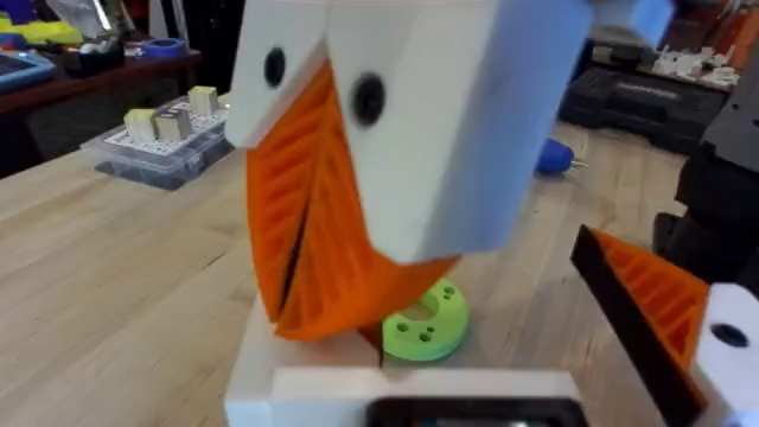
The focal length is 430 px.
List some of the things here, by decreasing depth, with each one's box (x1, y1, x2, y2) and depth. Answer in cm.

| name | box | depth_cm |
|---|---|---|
| blue tape roll | [142, 38, 186, 58] | 129.4 |
| small wooden block | [189, 87, 219, 115] | 58.8 |
| blue screwdriver | [536, 139, 588, 174] | 58.0 |
| small wooden block | [155, 109, 193, 141] | 52.8 |
| small wooden block | [125, 109, 157, 144] | 52.0 |
| clear plastic organizer box | [81, 97, 234, 190] | 50.9 |
| green plastic ring | [383, 279, 468, 362] | 33.1 |

